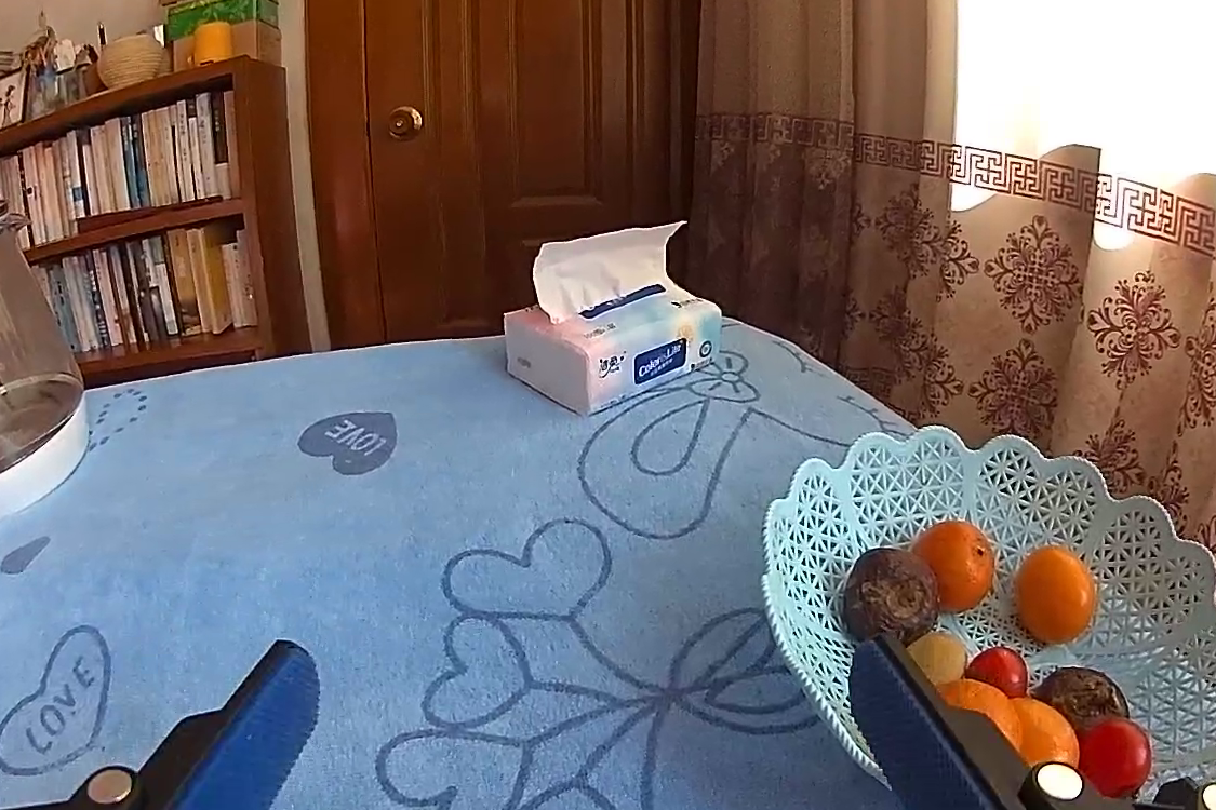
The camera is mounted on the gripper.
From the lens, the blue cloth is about 7.6 inches away.
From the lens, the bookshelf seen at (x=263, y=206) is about 41.3 inches away.
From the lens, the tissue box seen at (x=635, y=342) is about 16.4 inches away.
